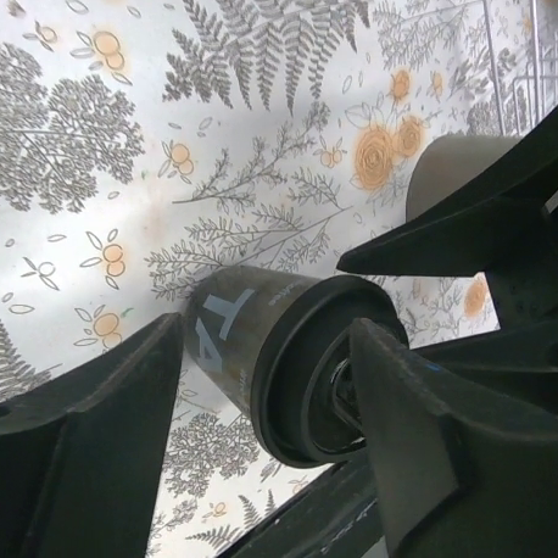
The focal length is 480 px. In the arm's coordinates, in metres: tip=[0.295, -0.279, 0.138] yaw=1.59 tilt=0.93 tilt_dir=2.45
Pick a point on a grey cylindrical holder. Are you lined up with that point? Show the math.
Grey cylindrical holder: pixel (267, 333)
Spot straight below the gripper: (112, 265)
Offset right in the picture ~ 0.031 m
Offset up in the picture ~ -0.020 m
Picture right, in the arm's axes = (cos(yaw), sin(yaw)) = (cos(1.59), sin(1.59)) = (-0.019, 1.000)
Picture up, in the arm's axes = (-sin(yaw), cos(yaw)) = (-1.000, -0.019)
Move = offset right * picture right + offset up * picture up = 0.031 * (-0.019, 1.000) + (-0.020) * (-1.000, -0.019) = (0.019, 0.031) m
Target = tip + move = (0.295, -0.279) + (0.019, 0.031) = (0.314, -0.248) m
Length of the move = sqrt(0.019**2 + 0.031**2) = 0.036 m
Lined up (within 0.02 m)? 0.036 >= 0.02, so no
